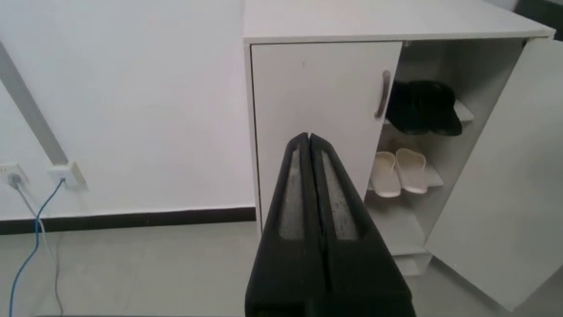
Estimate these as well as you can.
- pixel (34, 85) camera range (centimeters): 74
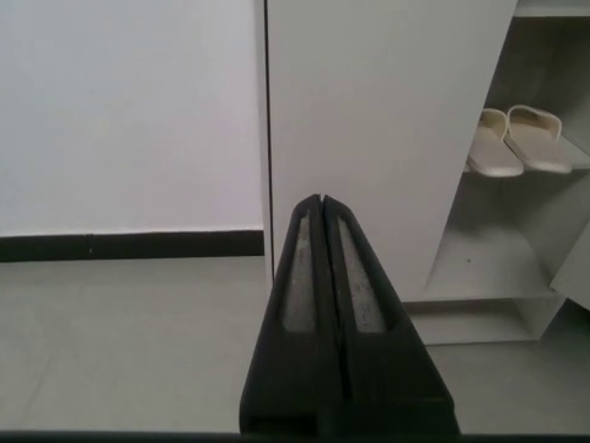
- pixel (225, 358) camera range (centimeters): 70
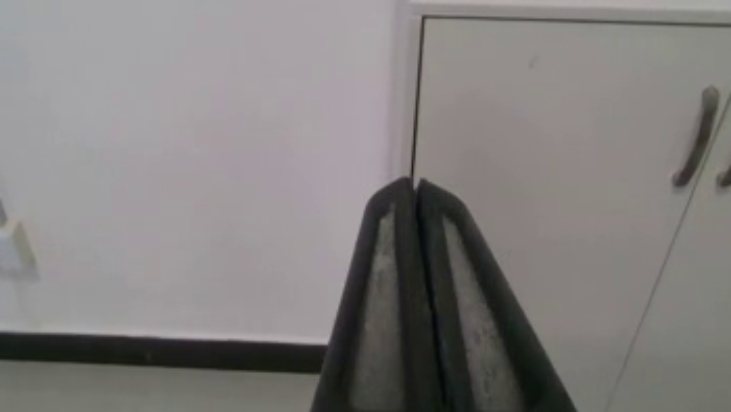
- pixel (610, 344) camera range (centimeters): 69
